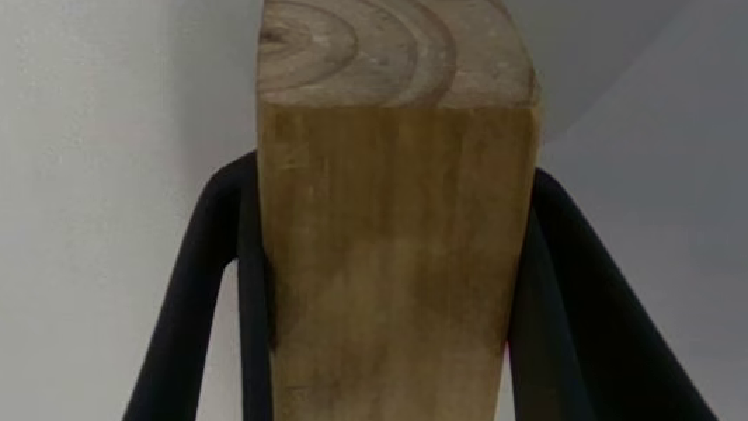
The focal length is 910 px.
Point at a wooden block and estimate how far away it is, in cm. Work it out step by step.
Pixel: (399, 89)
Opposite edges: (264, 237), (522, 237)
Span in the image = 522 − 264 = 258 px
Actual span ≈ 2.9 cm
Depth = focal length × actual span ÷ span in the image = 910 × 2.9 ÷ 258 = 10.2 cm
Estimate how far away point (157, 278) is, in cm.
14.8
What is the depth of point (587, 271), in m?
0.10
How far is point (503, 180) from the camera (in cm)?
9.7
